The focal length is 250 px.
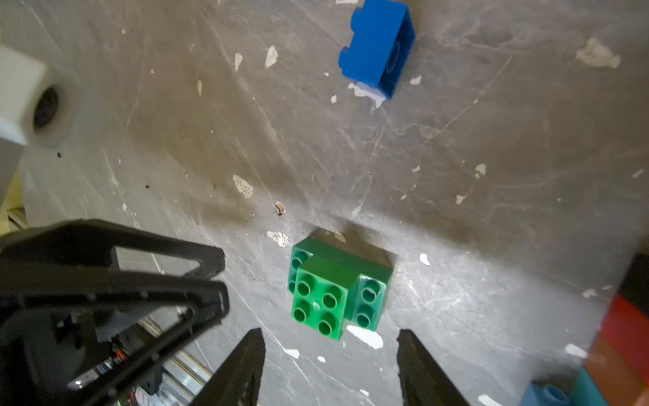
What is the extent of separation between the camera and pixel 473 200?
133mm

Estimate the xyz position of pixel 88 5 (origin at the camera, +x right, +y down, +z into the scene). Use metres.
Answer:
(-0.236, -0.183, 0.247)

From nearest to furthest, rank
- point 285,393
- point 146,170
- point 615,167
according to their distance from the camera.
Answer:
point 615,167, point 285,393, point 146,170

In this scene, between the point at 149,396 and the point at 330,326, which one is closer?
the point at 330,326

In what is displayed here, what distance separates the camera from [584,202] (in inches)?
4.49

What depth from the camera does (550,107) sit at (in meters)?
0.114

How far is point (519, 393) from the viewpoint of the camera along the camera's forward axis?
138 mm

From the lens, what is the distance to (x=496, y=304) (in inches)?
5.34

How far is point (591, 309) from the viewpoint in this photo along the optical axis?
4.68 inches

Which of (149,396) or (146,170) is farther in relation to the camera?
(149,396)

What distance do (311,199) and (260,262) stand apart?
0.234 ft

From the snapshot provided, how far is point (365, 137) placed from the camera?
152 mm

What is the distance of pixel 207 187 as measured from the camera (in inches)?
8.47

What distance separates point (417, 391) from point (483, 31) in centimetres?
14.8

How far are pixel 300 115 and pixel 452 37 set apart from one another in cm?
9.5

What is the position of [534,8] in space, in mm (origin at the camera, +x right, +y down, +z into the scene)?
(95, -83, 111)

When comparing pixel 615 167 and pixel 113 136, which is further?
pixel 113 136

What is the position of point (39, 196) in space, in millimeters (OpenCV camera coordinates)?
(-420, -9, 364)

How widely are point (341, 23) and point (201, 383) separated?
338 mm

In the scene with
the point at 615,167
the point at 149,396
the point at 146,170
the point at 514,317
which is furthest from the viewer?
the point at 149,396

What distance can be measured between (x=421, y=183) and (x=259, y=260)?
137mm

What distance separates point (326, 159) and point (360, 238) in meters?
0.054

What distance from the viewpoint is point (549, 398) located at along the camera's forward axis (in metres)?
0.122
